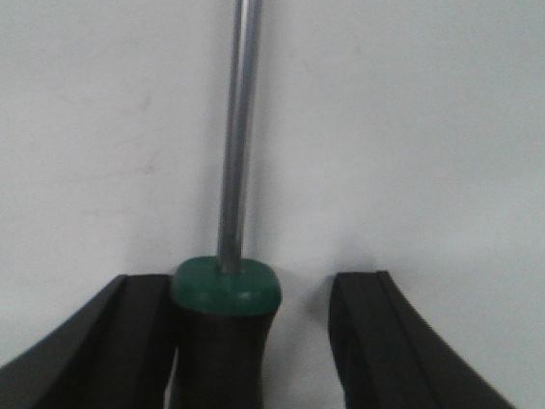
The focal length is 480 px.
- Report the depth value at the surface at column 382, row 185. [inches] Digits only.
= 4.9
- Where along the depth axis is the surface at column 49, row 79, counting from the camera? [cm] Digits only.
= 11.2
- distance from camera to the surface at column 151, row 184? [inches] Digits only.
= 4.7
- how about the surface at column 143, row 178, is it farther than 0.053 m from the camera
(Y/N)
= Y
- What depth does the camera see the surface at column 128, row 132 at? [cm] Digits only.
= 12.1
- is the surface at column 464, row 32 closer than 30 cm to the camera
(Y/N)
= Y
